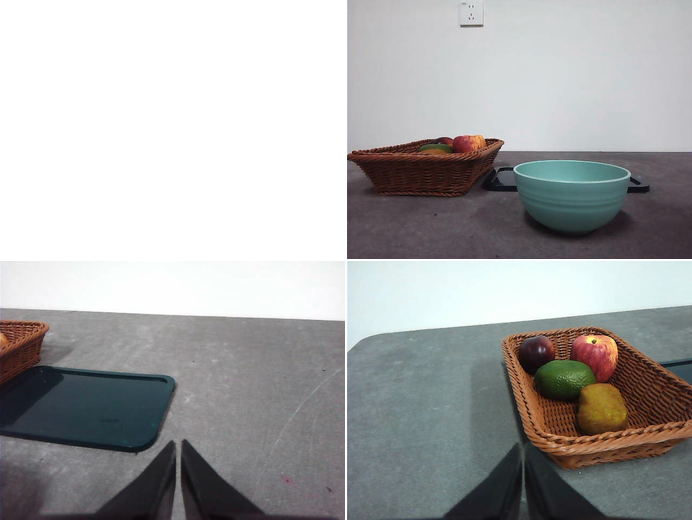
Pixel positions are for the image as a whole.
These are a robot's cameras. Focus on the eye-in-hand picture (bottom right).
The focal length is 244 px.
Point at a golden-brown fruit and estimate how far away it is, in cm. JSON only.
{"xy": [602, 408], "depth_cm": 26.0}
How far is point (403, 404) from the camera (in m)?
0.373
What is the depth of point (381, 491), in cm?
24.6
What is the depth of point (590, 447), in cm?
20.6
